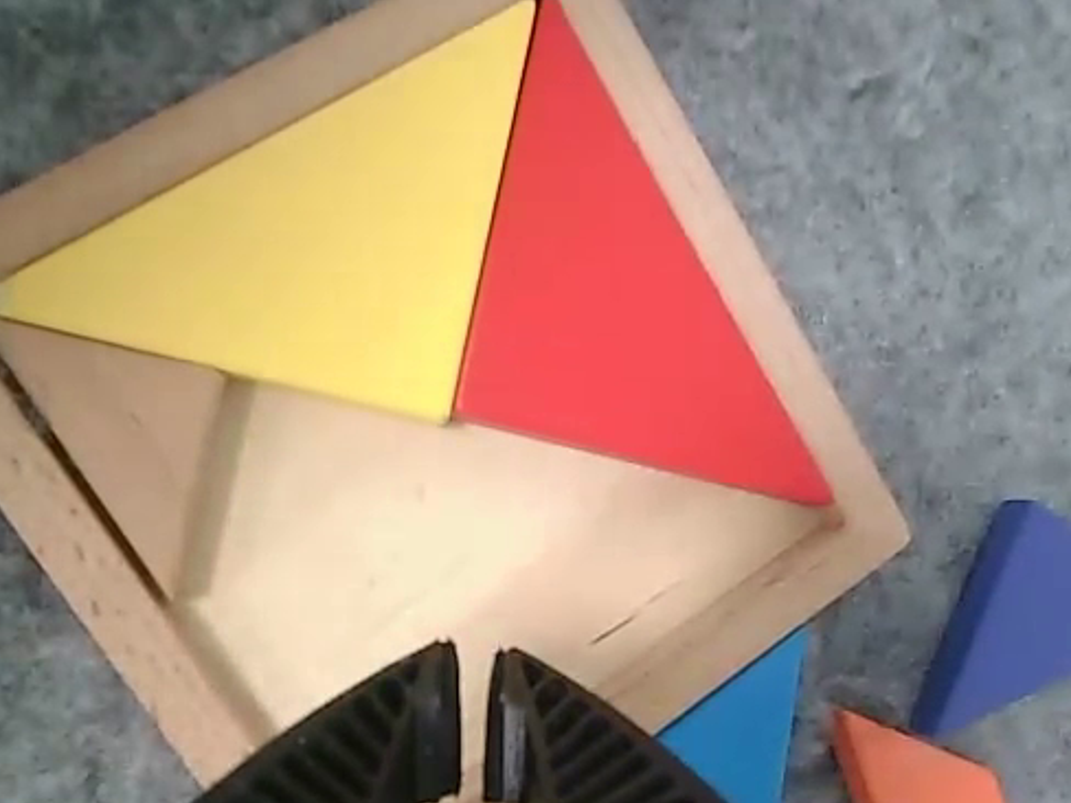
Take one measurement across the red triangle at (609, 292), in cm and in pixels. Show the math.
True size ~ 4.5 cm
Edges: (462, 374), (692, 246)
Size in pixels = sqrt((692 - 462)**2 + (374 - 246)**2) = 263 px
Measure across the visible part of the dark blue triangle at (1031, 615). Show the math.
True size ~ 3.2 cm
Edges: (990, 523), (1060, 679)
Size in pixels = sqrt((1060 - 990)**2 + (679 - 523)**2) = 171 px
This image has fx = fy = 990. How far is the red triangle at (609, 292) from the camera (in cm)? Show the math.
Distance from the camera = focal length * true size / size in pixels = 990 * 4.5 / 263 = 16.9 cm
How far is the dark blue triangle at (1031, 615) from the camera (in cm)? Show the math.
Distance from the camera = focal length * true size / size in pixels = 990 * 3.2 / 171 = 18.5 cm
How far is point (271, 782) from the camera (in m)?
0.100
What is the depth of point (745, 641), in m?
0.170
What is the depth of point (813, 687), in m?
0.183
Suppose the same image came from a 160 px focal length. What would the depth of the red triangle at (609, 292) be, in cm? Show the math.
Distance from the camera = focal length * true size / size in pixels = 160 * 4.5 / 263 = 2.7 cm
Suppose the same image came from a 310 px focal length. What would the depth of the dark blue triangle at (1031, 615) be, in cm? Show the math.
Distance from the camera = focal length * true size / size in pixels = 310 * 3.2 / 171 = 5.8 cm
